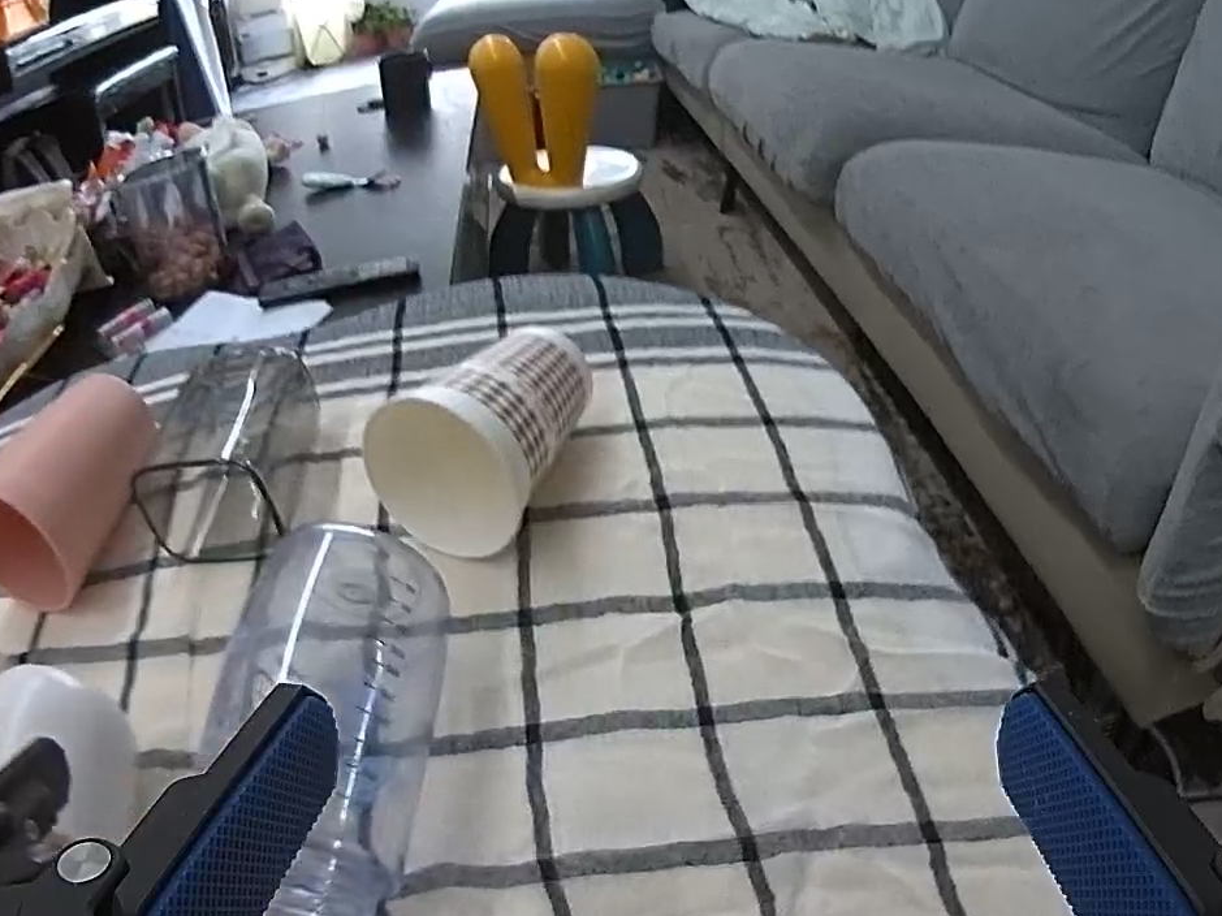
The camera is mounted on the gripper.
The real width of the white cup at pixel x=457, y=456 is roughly 60 millimetres.
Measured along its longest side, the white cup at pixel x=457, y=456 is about 101 millimetres.
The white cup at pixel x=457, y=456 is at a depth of 292 millimetres.
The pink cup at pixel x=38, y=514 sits 255 millimetres from the camera.
